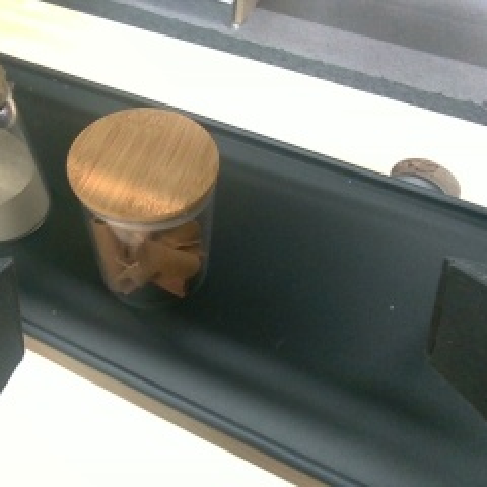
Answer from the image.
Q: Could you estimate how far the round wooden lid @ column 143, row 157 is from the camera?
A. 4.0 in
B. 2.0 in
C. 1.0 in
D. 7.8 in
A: D
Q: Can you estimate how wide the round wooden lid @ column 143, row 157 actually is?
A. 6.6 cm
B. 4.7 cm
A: A
